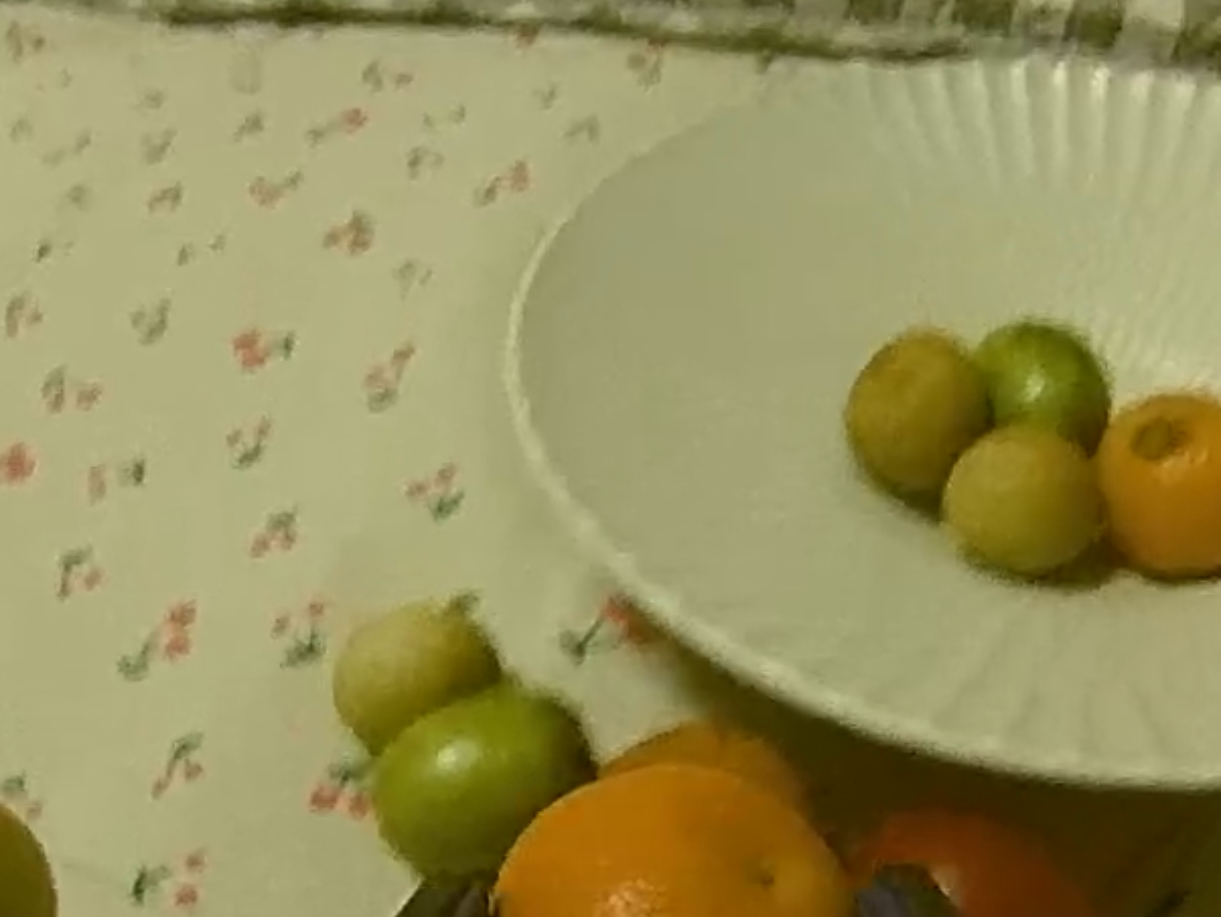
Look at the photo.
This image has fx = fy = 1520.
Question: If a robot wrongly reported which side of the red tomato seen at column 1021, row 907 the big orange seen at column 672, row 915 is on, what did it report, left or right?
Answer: right

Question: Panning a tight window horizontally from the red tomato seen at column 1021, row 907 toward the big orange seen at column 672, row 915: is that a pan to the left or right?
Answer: left

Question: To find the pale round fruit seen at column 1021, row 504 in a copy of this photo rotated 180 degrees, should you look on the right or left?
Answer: left

